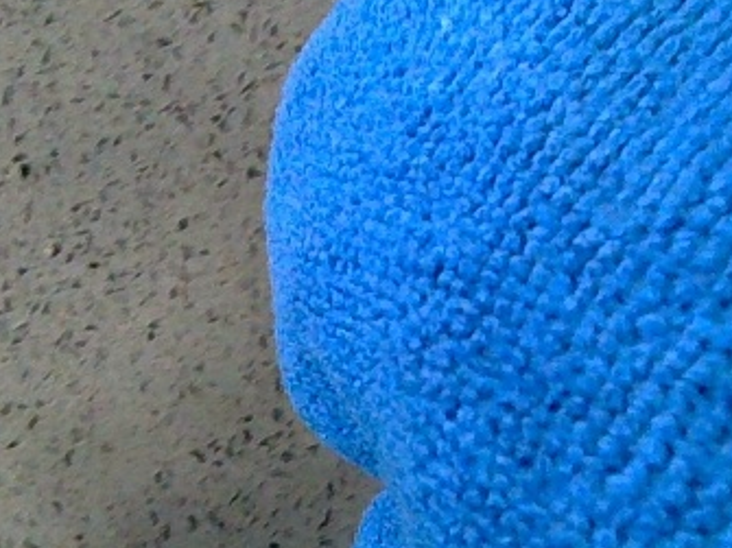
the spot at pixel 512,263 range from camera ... 6 centimeters
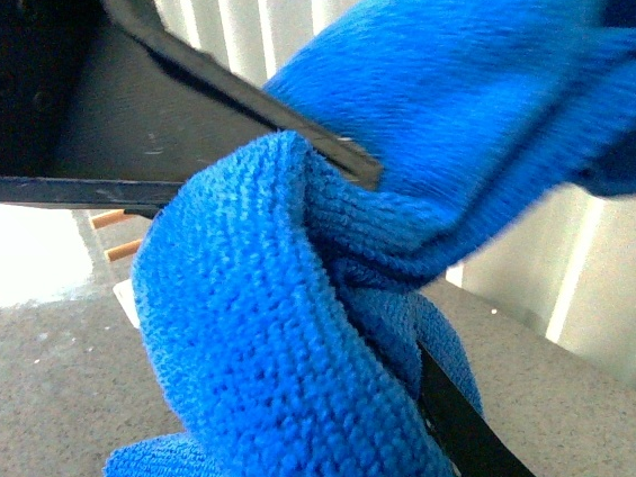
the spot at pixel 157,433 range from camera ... 46 centimeters
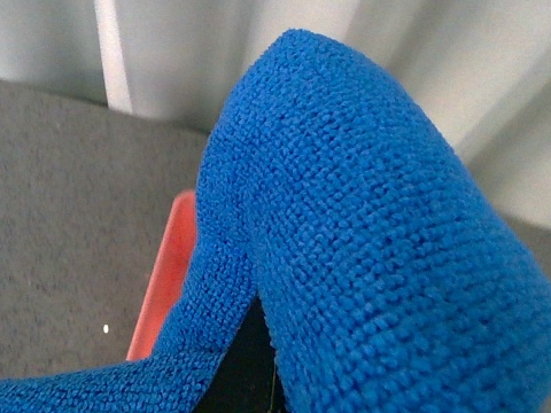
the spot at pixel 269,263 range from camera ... 8 centimeters
